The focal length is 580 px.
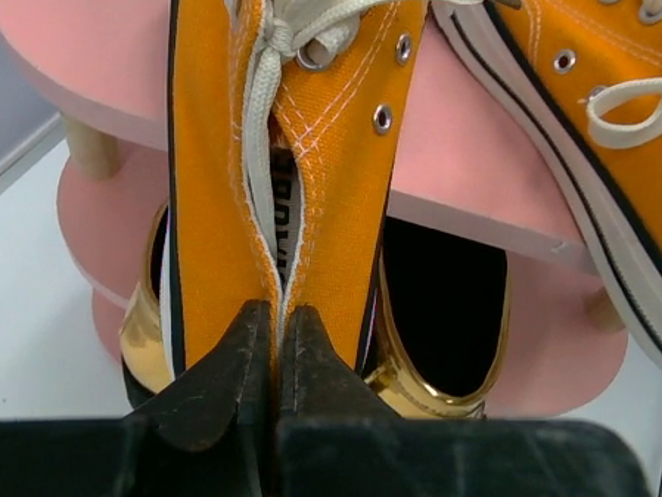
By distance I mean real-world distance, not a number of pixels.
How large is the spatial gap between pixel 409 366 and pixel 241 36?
164 millimetres

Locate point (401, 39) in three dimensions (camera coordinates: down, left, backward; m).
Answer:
(-0.053, -0.018, -0.148)

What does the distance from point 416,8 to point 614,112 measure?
2.59 inches

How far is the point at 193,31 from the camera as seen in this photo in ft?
0.450

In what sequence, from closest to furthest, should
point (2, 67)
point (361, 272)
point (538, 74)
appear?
point (361, 272), point (538, 74), point (2, 67)

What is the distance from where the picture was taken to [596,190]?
189 mm

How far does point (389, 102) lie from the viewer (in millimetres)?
153

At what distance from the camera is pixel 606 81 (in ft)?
0.597

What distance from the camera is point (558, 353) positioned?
1.242ft

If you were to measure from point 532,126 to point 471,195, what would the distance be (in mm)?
39

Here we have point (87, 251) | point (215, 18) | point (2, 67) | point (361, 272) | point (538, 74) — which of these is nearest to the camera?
point (215, 18)

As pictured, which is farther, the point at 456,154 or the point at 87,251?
the point at 87,251

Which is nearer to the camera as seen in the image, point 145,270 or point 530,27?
point 530,27

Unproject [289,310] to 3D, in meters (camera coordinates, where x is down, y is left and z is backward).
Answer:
(0.014, 0.010, -0.132)

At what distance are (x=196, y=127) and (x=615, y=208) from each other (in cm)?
12.8

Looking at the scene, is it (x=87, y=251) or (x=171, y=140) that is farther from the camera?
(x=87, y=251)

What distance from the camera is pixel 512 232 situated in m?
0.210

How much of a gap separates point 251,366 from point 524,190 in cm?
15.0

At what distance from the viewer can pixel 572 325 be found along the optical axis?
1.287 ft

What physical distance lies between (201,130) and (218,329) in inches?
2.00

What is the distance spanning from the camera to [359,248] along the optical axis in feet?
0.502

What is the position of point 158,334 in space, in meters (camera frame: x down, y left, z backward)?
(0.035, 0.071, -0.235)

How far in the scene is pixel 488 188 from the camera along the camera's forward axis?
0.212 m
